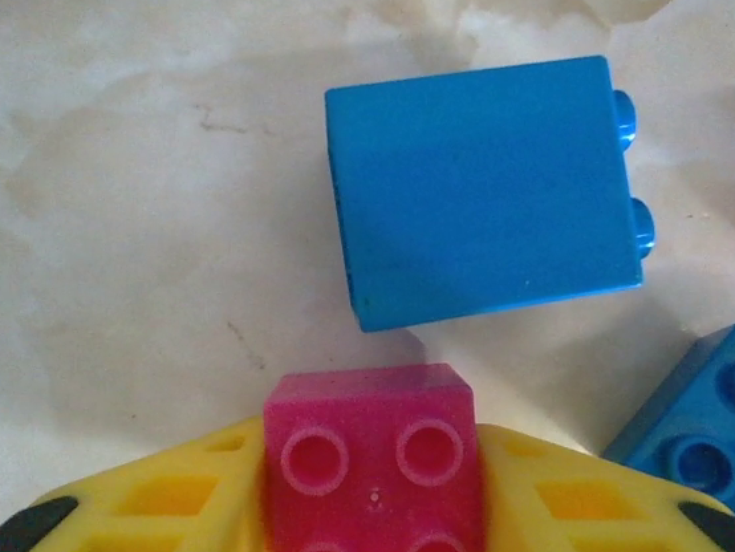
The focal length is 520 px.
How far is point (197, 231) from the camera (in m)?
0.096
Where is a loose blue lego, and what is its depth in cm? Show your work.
Location: (480, 189)
Edge pixels: (338, 212), (625, 168)
Apparent span = √((625 - 338)² + (212 - 168)²) = 290 px
True span ≈ 3.8 cm
Depth = focal length × true span / apparent span = 520 × 3.8 / 290 = 6.8 cm
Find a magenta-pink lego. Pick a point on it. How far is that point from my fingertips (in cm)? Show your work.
Where the fingertips would meet: at (376, 448), depth ≈ 9.4 cm
Magenta-pink lego: at (370, 459), depth ≈ 7.4 cm
Forward = object depth - fingertip depth = 7.4 - 9.4 = -2.0 cm
Right of the fingertips ≈ -0.1 cm
Down from the fingertips ≈ -0.6 cm
Total distance = √(forward² + right² + down²) = √((-2.0)² + (-0.1)² + (-0.6)²) = 2.1 cm
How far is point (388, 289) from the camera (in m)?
0.066
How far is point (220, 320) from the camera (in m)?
0.096
